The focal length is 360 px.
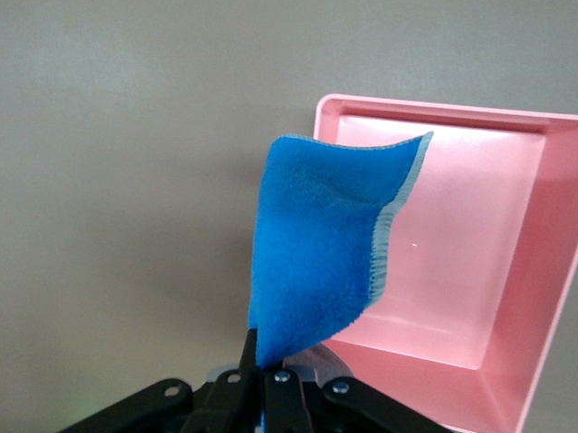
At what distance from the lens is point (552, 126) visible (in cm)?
32.8

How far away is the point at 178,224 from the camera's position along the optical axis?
50.3 centimetres

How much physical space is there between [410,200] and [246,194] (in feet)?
0.68

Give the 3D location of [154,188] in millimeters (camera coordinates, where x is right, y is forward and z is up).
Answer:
(-190, 499, 39)

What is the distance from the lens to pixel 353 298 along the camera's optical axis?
12.1 centimetres

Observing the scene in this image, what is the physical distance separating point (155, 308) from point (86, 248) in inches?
5.68

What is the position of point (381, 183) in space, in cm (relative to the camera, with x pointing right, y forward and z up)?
(4.1, 15.4, 1.5)

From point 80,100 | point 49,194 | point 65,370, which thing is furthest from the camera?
point 65,370

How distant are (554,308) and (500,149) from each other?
0.562ft

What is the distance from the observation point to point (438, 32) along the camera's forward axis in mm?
373

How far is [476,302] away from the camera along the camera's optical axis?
1.406ft

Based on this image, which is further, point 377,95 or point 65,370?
point 65,370

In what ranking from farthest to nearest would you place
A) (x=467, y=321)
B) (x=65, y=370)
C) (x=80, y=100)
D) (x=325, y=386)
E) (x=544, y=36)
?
(x=65, y=370) > (x=80, y=100) > (x=467, y=321) > (x=544, y=36) > (x=325, y=386)

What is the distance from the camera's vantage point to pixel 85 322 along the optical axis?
1.943 ft

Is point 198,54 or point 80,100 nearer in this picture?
point 198,54

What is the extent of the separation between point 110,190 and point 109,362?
30.3 cm

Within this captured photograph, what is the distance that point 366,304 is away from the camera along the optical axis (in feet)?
0.40

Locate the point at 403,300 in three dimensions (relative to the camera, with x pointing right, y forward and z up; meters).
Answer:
(0.146, 0.448, -0.107)

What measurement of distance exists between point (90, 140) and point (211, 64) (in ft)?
0.70

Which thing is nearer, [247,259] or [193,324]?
[247,259]

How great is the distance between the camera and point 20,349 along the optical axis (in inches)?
25.50

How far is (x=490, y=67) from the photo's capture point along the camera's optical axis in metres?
0.37

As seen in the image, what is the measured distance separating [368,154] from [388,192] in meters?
0.03
